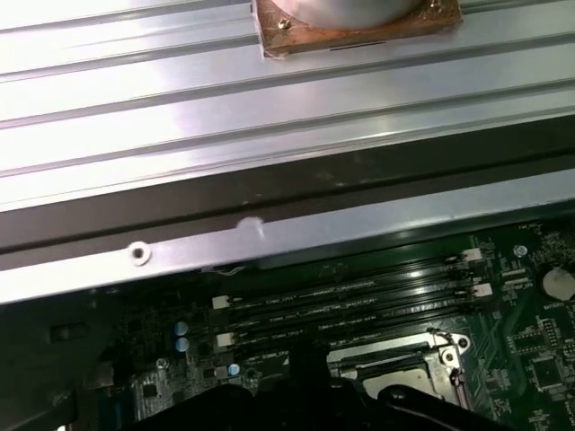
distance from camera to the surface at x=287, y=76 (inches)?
10.8 in
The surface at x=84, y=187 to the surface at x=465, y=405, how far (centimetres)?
27.6 cm
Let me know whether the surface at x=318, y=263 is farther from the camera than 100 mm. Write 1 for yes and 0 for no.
1
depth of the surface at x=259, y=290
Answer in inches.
8.6 in
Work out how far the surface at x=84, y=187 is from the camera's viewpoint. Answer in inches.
9.6 in
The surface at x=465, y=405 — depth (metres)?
0.200 m
